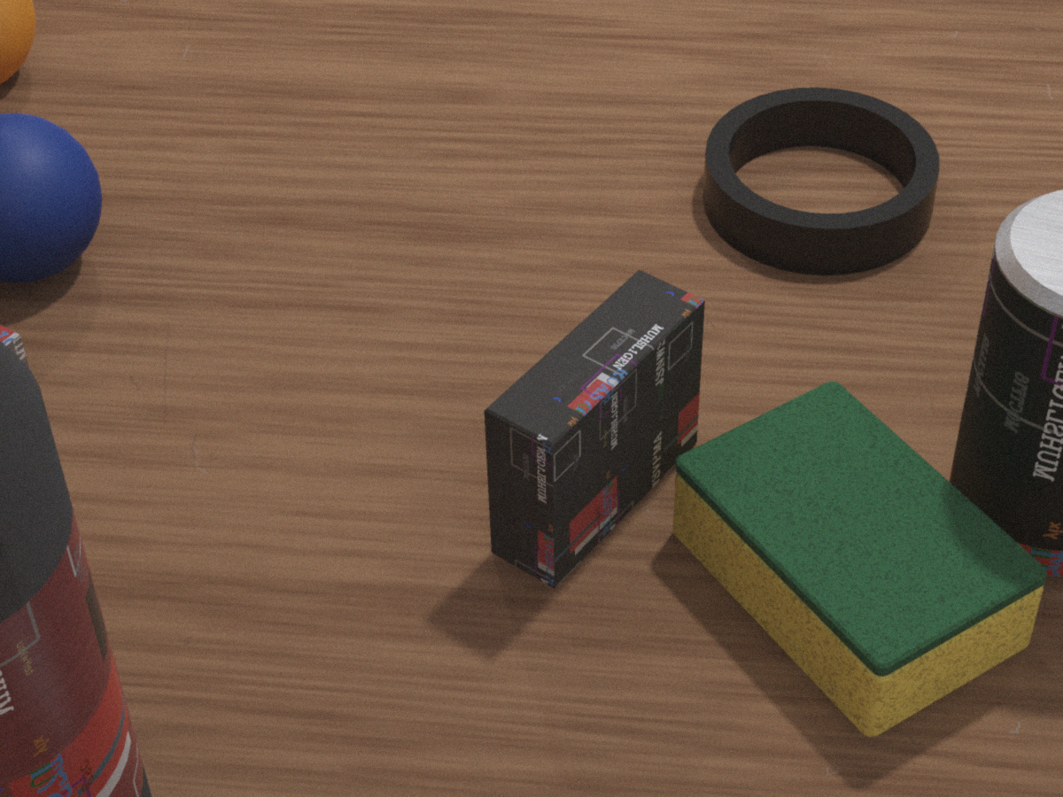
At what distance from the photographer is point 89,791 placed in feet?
1.704

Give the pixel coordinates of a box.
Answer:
(593, 426)

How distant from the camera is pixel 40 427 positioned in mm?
454

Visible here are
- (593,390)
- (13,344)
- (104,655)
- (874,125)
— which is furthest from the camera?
(874,125)

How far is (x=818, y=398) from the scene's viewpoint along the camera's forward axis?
26.30 inches

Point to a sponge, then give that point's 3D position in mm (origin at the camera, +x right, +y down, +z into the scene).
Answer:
[856, 555], at (104, 50, 616)

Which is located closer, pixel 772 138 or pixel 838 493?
pixel 838 493

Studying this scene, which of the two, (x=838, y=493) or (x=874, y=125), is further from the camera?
(x=874, y=125)

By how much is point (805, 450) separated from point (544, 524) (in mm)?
92

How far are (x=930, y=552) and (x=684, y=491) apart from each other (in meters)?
0.085

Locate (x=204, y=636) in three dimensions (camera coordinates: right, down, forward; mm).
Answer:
(-109, 80, 647)

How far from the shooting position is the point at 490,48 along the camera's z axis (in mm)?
891

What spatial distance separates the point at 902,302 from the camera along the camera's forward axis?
76.0 centimetres

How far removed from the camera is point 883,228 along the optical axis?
761 mm

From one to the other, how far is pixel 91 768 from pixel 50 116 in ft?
1.382

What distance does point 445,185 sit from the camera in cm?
81.8

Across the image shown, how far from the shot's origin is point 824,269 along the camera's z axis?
77.0cm

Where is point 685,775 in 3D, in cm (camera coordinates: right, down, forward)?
(4.8, 11.8, 60.3)

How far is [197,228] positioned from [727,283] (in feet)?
0.721
